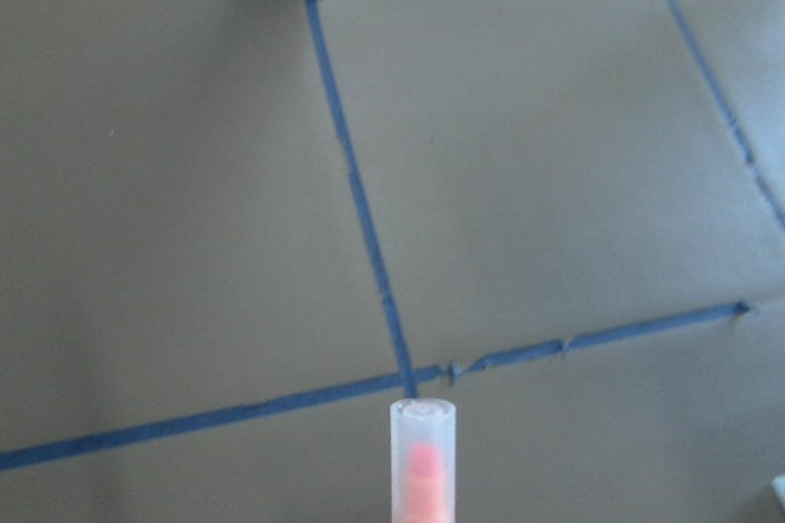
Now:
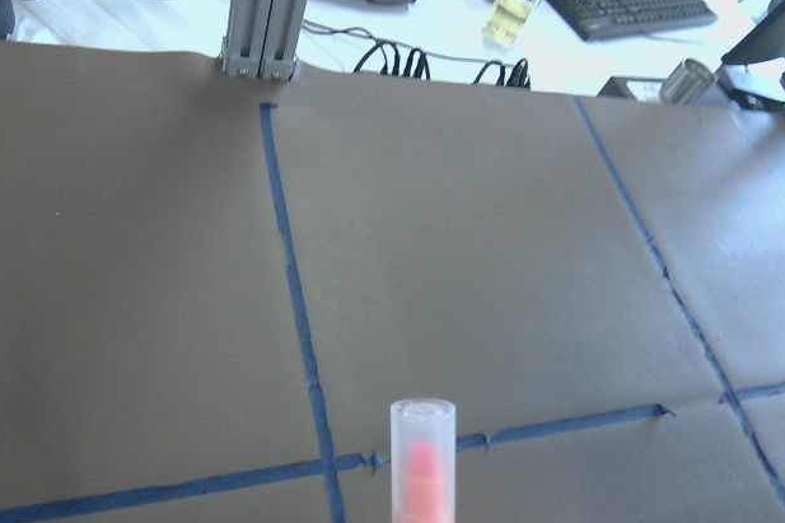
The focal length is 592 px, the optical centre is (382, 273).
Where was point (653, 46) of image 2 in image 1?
out of view
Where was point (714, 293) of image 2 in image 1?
out of view
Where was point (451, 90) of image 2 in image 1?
out of view
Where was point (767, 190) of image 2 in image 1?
out of view
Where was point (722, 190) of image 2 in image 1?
out of view
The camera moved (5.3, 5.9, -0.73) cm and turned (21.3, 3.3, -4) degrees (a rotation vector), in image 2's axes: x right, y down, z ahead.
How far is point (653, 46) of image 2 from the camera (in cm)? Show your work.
Same point in image 1: out of view, so can't triangulate
Depth by eye ≈ 108.4 cm
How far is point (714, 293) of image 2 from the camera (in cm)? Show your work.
Same point in image 1: out of view, so can't triangulate
Depth by eye ≈ 61.7 cm
